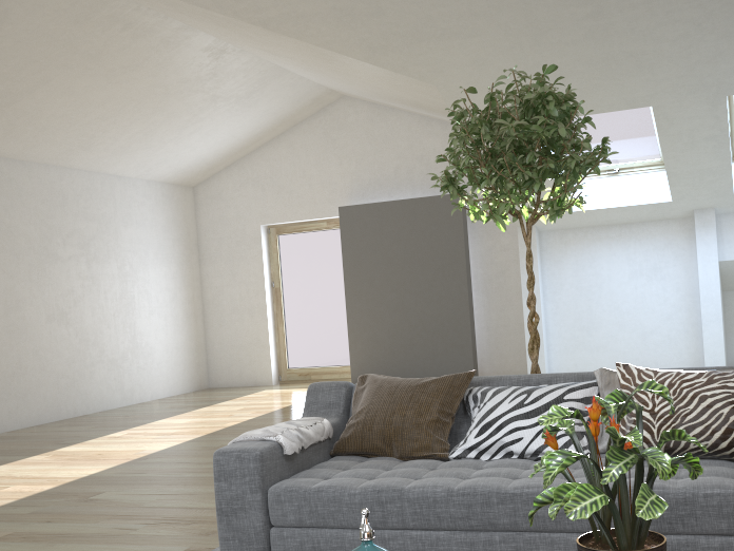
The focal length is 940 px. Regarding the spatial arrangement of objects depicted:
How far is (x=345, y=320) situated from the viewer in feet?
40.6

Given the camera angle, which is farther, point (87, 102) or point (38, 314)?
point (38, 314)

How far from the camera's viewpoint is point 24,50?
7999 millimetres

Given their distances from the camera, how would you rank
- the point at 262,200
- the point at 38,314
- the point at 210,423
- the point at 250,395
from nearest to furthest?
the point at 210,423 < the point at 38,314 < the point at 250,395 < the point at 262,200

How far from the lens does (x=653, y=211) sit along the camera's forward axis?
969 centimetres

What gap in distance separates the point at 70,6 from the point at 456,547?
20.3 feet

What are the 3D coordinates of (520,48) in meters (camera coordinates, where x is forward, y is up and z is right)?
(7.25, 1.75, 1.18)

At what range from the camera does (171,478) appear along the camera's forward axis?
595 cm

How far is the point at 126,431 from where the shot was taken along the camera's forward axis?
341 inches

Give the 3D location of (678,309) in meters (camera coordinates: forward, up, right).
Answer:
(9.79, -0.36, 3.29)

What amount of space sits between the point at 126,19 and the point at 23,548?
5.20 m

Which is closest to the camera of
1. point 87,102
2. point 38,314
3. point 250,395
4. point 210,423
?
point 210,423

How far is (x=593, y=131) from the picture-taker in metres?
9.04

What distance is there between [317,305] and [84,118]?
413 cm

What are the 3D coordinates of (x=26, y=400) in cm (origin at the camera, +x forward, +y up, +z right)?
(968, -129, -350)

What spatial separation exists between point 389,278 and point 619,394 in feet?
31.0

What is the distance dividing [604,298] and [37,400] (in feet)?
20.1

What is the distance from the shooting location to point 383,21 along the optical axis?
7074 mm

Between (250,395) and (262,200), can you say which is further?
(262,200)

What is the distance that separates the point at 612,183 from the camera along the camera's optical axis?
9666 mm

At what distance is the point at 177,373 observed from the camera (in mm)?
12236

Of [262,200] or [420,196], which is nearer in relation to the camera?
[420,196]

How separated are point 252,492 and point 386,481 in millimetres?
496
